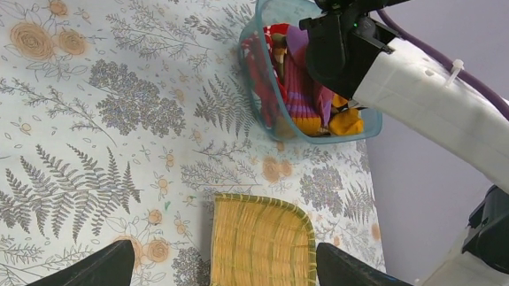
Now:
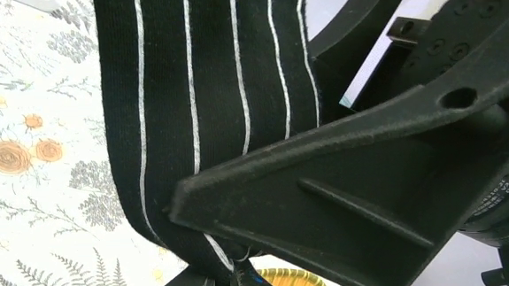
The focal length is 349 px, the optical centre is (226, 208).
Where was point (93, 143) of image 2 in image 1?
[114, 44]
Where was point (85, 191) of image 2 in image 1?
[103, 91]
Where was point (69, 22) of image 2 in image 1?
out of view
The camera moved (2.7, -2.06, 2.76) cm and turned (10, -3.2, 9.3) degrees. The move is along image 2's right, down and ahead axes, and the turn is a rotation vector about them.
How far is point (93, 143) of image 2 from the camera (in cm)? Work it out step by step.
Same point in image 1: (114, 44)
Lens distortion: small
Corrected for the turn = (114, 44) rotated by (-10, 3.2, -9.3) degrees = (123, 132)
Parallax in x = 123 - 93 = 30 px
Pixels from centre = 123 - 226 = -103 px
Depth = (focal length * move right - pixels from centre * move ahead) / parallax = (349 * 2.7 - (-103) * 2.76) / 30 = (942.3 - (-284.28)) / 30 = 1226.58 / 30 = 40.9 cm
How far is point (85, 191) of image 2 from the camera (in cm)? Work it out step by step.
Same point in image 1: (103, 91)
Lens distortion: small
Corrected for the turn = (103, 91) rotated by (-10, 3.2, -9.3) degrees = (117, 175)
Parallax in x = 117 - 85 = 32 px
Pixels from centre = 117 - 226 = -109 px
Depth = (focal length * move right - pixels from centre * move ahead) / parallax = (349 * 2.7 - (-109) * 2.76) / 32 = (942.3 - (-300.84)) / 32 = 1243.14 / 32 = 38.8 cm
